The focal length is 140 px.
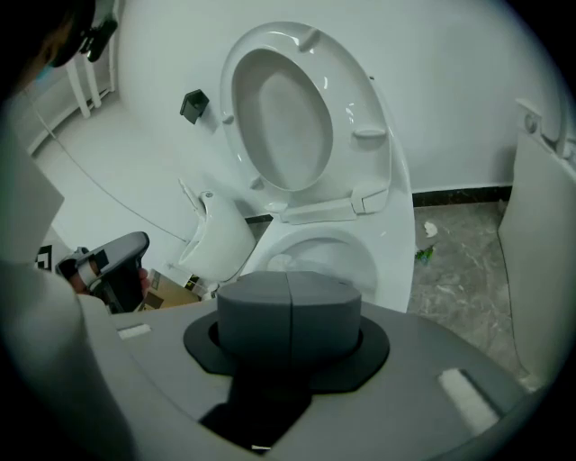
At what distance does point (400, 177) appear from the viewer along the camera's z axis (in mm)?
208

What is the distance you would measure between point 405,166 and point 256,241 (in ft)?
3.865

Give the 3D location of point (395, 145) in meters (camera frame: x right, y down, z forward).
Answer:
(0.181, -0.135, 0.175)

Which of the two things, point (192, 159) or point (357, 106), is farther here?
point (192, 159)

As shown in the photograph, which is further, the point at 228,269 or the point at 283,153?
the point at 228,269

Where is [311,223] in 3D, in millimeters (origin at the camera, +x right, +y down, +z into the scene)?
(56, -4, 328)

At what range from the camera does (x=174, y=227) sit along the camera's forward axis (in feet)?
4.231

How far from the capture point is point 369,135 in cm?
15.9

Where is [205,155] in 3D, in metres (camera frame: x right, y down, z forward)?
(-0.681, -0.572, 0.936)

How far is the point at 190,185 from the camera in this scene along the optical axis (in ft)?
4.660

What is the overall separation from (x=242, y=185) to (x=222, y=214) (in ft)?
0.998

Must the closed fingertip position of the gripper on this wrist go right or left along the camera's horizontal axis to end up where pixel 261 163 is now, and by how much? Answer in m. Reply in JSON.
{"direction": "left", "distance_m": 0.062}

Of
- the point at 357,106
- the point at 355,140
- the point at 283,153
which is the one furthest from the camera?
the point at 283,153

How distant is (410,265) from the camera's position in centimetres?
14.5

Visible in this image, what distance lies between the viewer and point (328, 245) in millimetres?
388

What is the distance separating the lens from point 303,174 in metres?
0.323

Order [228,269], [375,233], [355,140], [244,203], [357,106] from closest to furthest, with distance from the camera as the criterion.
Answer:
[357,106]
[355,140]
[375,233]
[228,269]
[244,203]

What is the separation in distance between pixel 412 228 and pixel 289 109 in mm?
330

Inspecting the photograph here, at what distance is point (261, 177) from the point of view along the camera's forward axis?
0.337 meters

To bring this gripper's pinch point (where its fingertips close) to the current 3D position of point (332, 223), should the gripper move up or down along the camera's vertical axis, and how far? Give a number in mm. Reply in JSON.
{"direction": "up", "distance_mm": 56}

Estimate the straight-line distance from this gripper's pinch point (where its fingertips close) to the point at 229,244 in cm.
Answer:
98.3

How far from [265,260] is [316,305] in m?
0.313

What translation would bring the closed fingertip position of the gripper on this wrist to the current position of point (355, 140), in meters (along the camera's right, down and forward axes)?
(0.110, -0.186, 0.072)

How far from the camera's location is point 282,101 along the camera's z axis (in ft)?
0.765

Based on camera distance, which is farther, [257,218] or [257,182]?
[257,218]

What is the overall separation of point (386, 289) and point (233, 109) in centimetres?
45.7

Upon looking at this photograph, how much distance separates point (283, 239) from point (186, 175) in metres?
1.619
